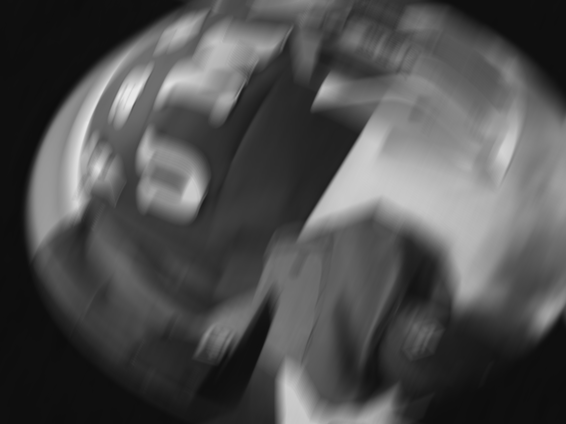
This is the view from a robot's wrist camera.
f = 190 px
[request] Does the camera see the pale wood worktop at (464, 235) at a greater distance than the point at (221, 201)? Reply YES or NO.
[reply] NO
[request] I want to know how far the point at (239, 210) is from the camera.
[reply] Approximately 64.0 cm.
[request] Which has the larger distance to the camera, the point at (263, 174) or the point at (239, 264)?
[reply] The point at (239, 264) is deeper.
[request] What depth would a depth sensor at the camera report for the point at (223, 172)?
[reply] I'd estimate 55.7 cm.
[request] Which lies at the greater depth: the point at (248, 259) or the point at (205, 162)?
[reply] The point at (248, 259), by depth.
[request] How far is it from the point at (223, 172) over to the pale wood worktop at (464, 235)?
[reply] About 59.6 cm, straight-line.
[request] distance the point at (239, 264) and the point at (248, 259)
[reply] Straight line: 4.4 cm.
